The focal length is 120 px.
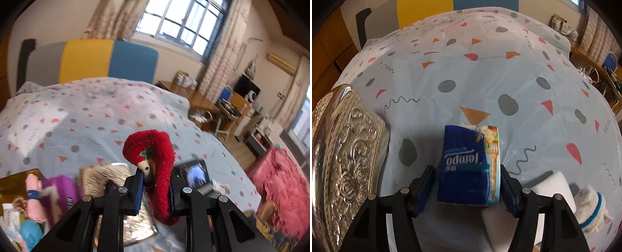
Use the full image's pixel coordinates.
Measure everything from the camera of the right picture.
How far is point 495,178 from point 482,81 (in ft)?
0.46

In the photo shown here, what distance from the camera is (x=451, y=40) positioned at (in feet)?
0.82

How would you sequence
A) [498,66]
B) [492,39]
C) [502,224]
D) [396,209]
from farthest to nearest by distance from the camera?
[492,39] > [498,66] > [502,224] > [396,209]

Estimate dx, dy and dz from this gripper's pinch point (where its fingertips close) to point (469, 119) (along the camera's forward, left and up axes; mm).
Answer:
(13, -5, 56)

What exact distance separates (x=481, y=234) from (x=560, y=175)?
0.10 metres

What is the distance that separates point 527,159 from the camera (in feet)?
0.39

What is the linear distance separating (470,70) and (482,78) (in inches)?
1.18

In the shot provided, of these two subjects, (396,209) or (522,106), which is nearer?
(396,209)

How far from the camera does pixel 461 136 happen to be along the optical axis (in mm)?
110

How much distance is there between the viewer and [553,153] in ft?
0.38

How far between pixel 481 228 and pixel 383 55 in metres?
0.53

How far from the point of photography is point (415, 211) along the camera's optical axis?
6.1 cm

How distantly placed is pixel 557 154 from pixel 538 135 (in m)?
0.04

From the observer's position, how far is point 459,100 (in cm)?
15.6

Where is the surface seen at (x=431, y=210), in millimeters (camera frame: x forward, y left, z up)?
(102, 34, -76)

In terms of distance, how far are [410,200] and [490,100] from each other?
0.475 feet

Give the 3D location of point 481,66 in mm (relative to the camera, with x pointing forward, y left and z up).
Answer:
(183, -31, 122)

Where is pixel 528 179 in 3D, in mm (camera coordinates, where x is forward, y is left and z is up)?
(108, -70, -46)

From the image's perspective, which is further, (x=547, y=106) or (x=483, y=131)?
(x=547, y=106)

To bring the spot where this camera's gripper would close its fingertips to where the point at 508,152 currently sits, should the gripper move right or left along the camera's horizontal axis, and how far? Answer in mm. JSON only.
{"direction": "right", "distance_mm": 47}

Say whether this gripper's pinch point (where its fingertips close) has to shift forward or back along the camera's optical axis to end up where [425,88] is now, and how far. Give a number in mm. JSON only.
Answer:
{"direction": "forward", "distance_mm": 43}

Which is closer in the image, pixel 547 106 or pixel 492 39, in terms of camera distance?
pixel 547 106

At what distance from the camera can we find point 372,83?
0.21 m

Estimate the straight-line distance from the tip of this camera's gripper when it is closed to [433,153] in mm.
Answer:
39

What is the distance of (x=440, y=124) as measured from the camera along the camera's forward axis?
141 millimetres

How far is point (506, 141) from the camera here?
5.04 inches

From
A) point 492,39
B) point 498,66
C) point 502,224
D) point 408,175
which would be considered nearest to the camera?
point 502,224
